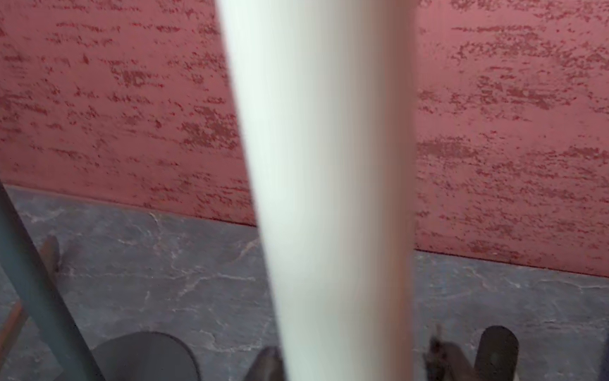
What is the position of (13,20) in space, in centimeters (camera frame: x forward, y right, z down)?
(52.5, -31.2, -17.4)

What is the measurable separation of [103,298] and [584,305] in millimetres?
467

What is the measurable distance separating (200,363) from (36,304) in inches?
6.41

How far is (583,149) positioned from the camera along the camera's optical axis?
37.6cm

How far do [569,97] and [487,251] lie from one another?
18.5 centimetres

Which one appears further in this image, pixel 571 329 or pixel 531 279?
pixel 531 279

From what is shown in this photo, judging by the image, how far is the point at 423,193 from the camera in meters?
0.467

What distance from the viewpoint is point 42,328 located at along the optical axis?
0.352m

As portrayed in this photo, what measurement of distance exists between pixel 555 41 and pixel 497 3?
52mm

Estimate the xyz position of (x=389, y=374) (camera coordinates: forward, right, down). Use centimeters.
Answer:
(6.7, 1.2, 2.2)

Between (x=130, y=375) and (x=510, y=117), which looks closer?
(x=510, y=117)

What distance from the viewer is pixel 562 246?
44.8cm

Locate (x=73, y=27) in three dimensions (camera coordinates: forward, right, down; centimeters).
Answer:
(49.8, -23.7, -16.0)

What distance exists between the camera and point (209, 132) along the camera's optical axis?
1.712ft

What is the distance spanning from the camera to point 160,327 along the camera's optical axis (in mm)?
492

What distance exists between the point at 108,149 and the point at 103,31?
158 millimetres

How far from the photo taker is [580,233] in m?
0.430

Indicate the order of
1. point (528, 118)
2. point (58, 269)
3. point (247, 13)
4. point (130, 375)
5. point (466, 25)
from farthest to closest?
point (58, 269), point (130, 375), point (528, 118), point (466, 25), point (247, 13)

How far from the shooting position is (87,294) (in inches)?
21.06

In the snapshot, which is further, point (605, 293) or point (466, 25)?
point (605, 293)

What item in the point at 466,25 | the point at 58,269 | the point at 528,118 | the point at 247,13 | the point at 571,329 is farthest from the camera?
the point at 58,269

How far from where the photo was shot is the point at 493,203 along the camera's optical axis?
444mm
